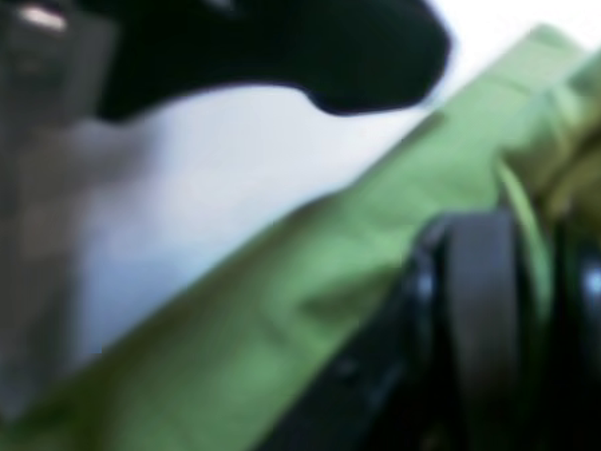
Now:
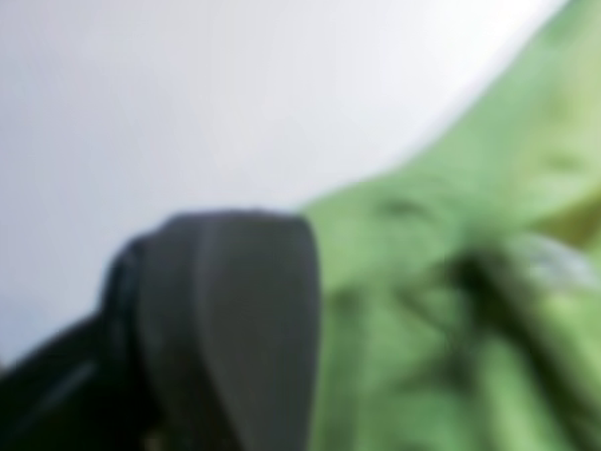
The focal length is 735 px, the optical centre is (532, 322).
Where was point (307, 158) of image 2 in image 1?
[261, 192]
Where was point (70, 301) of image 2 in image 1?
hidden
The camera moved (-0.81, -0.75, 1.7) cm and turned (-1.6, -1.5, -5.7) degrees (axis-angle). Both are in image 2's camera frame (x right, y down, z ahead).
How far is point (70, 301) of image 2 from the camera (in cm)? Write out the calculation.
Same point in image 1: hidden, so can't triangulate
Depth ~ 18.9 cm
